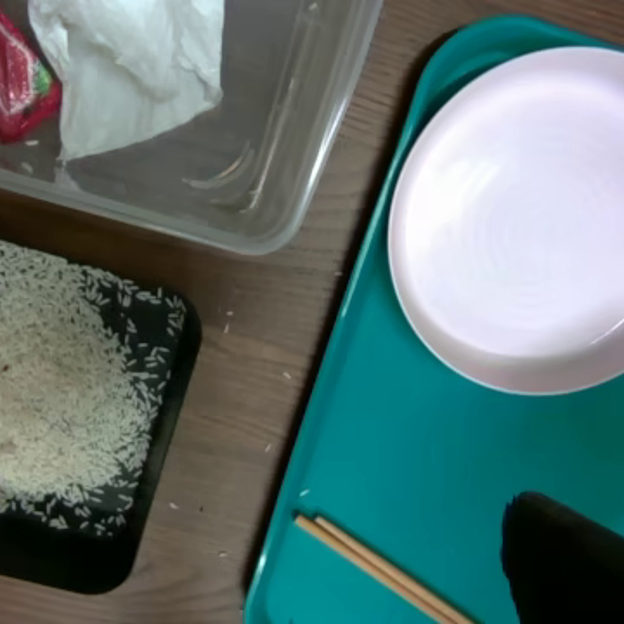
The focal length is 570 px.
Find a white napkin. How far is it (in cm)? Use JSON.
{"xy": [134, 49], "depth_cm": 26.4}
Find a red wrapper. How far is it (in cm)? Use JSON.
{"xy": [18, 89], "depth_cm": 27.6}
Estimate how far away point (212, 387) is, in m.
0.340
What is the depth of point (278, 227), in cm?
22.6
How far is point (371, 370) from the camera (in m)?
0.338
